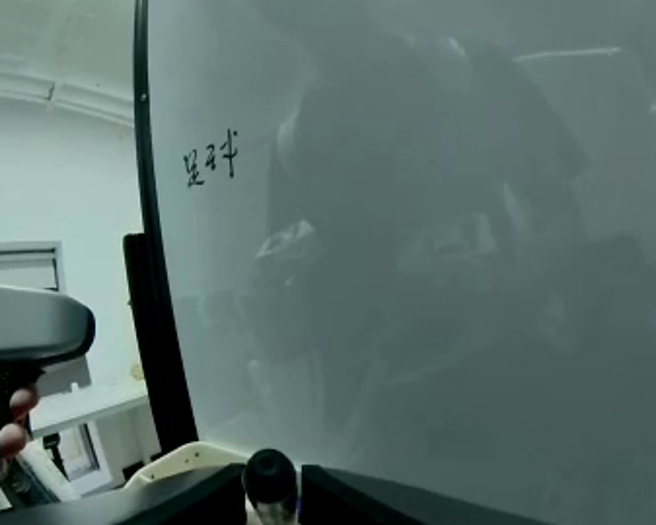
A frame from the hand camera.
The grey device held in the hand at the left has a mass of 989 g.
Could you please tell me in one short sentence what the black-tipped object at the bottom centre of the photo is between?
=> It is between the two dark jaws of the gripper.
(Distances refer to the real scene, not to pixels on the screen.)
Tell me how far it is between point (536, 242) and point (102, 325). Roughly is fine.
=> approx. 2244 millimeters
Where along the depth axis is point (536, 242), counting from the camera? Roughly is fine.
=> approx. 103 millimeters
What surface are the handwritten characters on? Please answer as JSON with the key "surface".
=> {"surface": "whiteboard"}
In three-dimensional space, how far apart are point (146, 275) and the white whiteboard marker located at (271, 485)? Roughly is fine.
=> approx. 177 millimeters
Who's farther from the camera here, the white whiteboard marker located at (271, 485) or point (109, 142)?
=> point (109, 142)
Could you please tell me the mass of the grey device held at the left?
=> 989 g
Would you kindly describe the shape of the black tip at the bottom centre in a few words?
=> Rounded, like a dome
